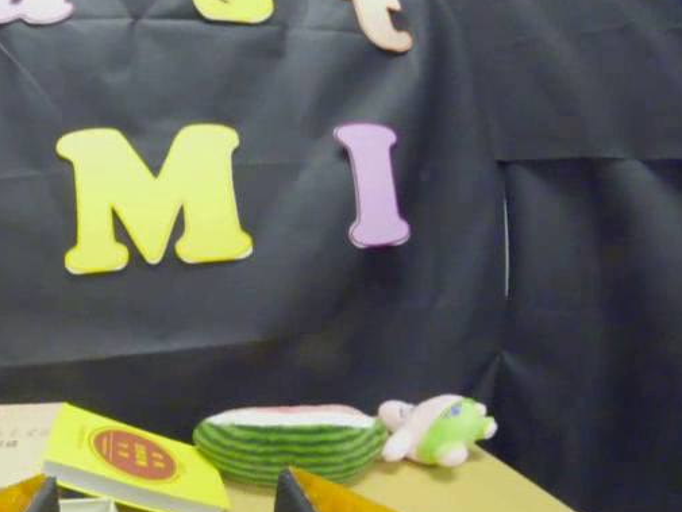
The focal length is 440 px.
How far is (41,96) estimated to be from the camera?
2.094 ft

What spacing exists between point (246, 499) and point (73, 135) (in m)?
0.780

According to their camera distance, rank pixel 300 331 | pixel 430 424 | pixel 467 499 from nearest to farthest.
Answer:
1. pixel 467 499
2. pixel 430 424
3. pixel 300 331

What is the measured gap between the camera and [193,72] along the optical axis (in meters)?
0.789

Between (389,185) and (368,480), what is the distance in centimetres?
68.1

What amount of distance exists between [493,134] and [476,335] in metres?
0.607

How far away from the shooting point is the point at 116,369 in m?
0.684

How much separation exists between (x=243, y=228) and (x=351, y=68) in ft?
1.751

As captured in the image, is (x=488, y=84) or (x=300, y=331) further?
(x=488, y=84)

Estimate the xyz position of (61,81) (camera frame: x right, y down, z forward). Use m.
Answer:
(-0.492, -0.418, 0.658)

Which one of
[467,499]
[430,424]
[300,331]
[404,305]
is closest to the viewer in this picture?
[467,499]

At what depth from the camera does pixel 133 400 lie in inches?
27.44

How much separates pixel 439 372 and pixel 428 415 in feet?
1.232

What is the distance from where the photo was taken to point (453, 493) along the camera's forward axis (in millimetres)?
597

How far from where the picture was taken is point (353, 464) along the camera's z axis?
1.864 ft

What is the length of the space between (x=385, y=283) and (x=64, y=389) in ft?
2.332

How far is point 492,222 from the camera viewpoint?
111.8 cm

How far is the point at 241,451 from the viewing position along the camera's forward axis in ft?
1.780

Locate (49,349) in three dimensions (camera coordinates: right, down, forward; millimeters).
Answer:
(-509, 189, 627)

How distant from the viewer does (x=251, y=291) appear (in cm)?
82.0

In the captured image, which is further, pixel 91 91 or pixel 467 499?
pixel 91 91

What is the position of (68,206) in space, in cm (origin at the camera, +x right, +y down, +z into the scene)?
(-47.2, -11.6, 66.0)

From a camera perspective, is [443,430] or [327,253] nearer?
[443,430]
